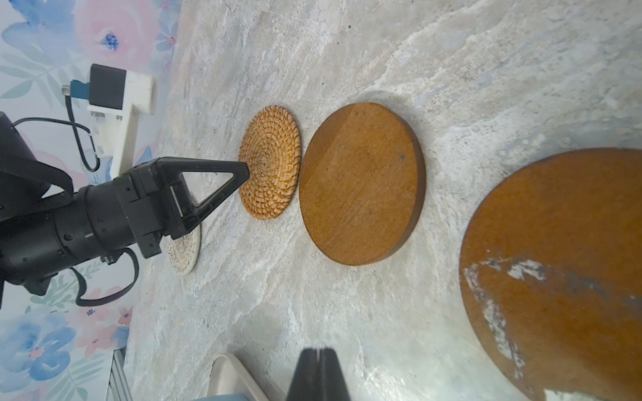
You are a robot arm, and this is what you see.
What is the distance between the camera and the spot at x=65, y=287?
0.609 meters
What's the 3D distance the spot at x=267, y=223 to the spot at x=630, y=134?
0.266 meters
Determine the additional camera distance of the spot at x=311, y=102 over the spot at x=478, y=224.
0.117 meters
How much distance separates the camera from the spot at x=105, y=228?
0.263 meters
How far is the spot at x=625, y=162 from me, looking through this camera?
0.129 meters
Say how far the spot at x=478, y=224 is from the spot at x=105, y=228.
0.276 meters
